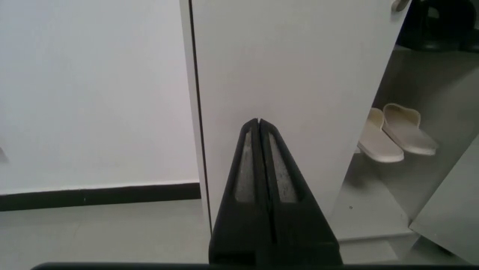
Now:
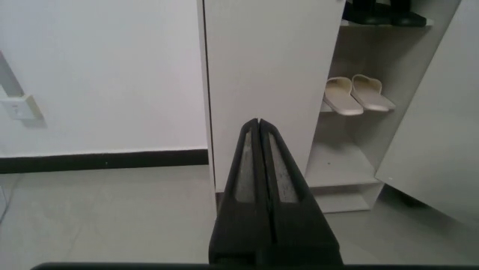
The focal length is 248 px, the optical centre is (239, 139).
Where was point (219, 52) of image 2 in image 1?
[212, 93]
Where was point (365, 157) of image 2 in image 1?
[394, 198]
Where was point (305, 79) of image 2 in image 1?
[334, 124]
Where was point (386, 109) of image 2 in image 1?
[431, 152]
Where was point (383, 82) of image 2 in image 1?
[422, 113]
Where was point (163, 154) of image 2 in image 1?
[151, 190]
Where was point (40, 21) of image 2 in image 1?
out of view
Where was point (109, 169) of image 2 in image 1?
[88, 206]
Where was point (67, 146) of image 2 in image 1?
[36, 182]
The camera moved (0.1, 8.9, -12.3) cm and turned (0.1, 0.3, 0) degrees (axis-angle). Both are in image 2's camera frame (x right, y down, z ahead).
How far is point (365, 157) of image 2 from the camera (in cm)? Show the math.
Match in image 1: (394, 198)
Lens distortion: small
Without the rotation = (394, 198) rotated by (-0.1, -0.3, 0) degrees = (392, 198)
Disparity in y = 198 − 157 = 41 px
Pixels from centre = 198 − 139 = 59 px
Depth = (focal length × move down − pixels from centre × move ahead) / disparity = (248 × 8.9 − 59 × (-12.3)) / 41 = (2207.2 − (-725.7)) / 41 = 2932.9 / 41 = 71.5 cm
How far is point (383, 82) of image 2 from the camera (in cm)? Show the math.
Match in image 1: (422, 113)
Lens distortion: small
Without the rotation = (422, 113) rotated by (-0.1, -0.3, 0) degrees = (420, 114)
Disparity in x = 420 − 383 = 37 px
Pixels from centre = 420 − 239 = 181 px
Depth = (focal length × move right − pixels from centre × move ahead) / disparity = (248 × 0.1 − 181 × (-12.3)) / 37 = (24.8 − (-2226.3)) / 37 = 2251.1 / 37 = 60.8 cm
